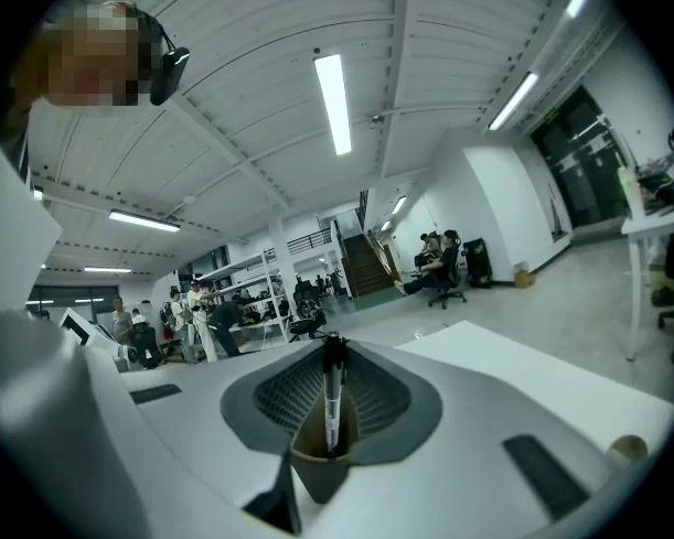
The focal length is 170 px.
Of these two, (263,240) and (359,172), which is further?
(263,240)

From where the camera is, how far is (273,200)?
3163 mm

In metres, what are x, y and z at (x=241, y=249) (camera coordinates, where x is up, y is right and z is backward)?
(0.594, -2.954, -4.680)

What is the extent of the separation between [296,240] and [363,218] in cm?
207.7

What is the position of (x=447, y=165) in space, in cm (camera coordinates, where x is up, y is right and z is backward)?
(200.6, 217.3, -258.4)

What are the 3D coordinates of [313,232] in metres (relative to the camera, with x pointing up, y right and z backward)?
(1.107, -0.684, -4.806)

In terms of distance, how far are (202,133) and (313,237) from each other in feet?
12.46

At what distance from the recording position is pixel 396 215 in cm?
491.7

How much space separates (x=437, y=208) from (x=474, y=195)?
1262 millimetres

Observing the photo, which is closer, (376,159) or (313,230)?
(376,159)

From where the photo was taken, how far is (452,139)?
6.947 ft

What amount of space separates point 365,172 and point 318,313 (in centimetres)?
289.9

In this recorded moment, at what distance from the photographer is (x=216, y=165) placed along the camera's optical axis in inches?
69.66

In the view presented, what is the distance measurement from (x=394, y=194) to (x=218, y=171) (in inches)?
167.16

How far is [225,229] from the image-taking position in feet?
11.69

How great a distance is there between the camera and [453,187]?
105.31 inches

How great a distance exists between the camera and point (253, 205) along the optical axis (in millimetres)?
3094

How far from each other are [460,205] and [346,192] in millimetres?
2306

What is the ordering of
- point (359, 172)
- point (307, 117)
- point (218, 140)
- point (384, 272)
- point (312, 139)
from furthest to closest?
point (384, 272) > point (359, 172) > point (312, 139) > point (307, 117) > point (218, 140)

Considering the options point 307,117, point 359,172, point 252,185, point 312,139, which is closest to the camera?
point 307,117

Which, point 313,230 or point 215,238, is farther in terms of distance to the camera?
point 313,230

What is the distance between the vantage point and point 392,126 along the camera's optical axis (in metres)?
1.77

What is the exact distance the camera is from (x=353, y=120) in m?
1.72
